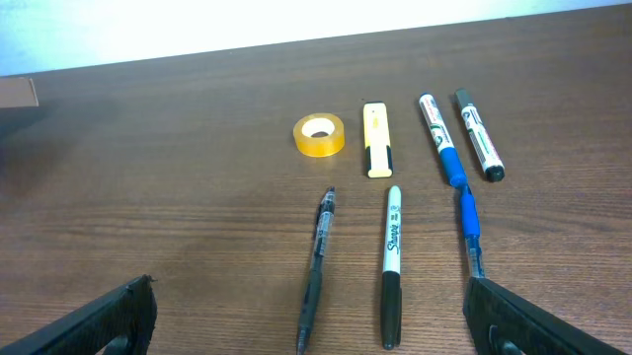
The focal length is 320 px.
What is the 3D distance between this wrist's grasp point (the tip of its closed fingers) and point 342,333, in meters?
0.138

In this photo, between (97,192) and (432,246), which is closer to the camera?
(432,246)

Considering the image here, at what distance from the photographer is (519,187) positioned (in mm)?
275

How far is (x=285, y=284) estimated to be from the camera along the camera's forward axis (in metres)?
0.244

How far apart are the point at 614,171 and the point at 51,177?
0.590m

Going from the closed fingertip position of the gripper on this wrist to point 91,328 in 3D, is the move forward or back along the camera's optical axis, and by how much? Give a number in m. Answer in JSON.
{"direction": "back", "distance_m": 0.027}

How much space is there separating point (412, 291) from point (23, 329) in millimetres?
300

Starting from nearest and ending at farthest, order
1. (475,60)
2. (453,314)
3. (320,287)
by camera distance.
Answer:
1. (453,314)
2. (320,287)
3. (475,60)

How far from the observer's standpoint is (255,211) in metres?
0.301

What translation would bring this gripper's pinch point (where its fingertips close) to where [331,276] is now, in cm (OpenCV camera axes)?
(1.4, 4.1, 14.8)

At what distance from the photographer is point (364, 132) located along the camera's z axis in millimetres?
340

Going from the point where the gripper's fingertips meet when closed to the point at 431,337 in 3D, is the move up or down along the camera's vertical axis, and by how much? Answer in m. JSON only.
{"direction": "down", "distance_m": 0.068}

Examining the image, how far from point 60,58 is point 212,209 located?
1.957 ft

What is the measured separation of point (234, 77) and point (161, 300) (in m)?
0.364

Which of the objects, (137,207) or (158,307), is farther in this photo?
(137,207)

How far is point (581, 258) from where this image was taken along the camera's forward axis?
0.736 feet

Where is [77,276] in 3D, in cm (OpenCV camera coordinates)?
(-20.6, 8.8, 27.7)

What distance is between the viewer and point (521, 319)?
71 millimetres

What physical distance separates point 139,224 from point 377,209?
0.750 ft

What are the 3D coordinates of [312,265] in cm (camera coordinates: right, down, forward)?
(0.0, 6.9, 24.7)

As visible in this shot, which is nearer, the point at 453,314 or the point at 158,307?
the point at 453,314

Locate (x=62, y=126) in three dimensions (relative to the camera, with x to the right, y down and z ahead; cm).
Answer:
(-37.6, -7.5, 47.7)

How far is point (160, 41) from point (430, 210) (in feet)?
1.913

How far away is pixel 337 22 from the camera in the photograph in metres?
0.553

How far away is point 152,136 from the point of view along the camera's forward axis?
16.55 inches

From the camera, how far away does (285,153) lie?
35.4cm

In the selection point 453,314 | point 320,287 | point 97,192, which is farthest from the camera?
point 97,192
